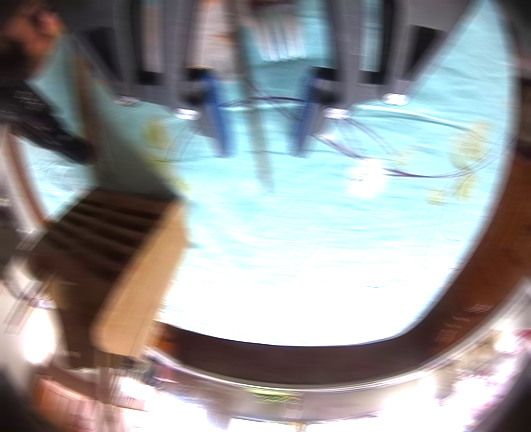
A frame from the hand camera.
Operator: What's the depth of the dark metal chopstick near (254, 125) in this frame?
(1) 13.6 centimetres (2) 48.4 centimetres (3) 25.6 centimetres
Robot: (1)
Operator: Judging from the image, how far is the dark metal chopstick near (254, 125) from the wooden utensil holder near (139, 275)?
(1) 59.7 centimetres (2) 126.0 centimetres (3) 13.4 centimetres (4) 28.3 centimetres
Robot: (3)
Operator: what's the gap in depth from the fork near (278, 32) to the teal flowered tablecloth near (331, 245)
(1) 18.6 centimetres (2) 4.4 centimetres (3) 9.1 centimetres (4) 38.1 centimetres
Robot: (3)
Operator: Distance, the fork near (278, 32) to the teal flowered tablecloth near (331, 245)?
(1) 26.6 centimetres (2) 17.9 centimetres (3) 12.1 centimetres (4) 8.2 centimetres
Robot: (2)
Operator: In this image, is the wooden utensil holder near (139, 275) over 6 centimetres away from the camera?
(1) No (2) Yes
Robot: (2)
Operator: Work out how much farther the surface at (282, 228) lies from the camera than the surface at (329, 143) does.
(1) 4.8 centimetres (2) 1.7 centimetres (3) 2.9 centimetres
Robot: (1)
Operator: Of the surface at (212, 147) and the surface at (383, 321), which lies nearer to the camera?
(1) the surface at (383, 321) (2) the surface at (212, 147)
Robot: (2)
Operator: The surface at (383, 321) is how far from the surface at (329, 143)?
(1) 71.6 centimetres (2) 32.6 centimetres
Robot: (2)
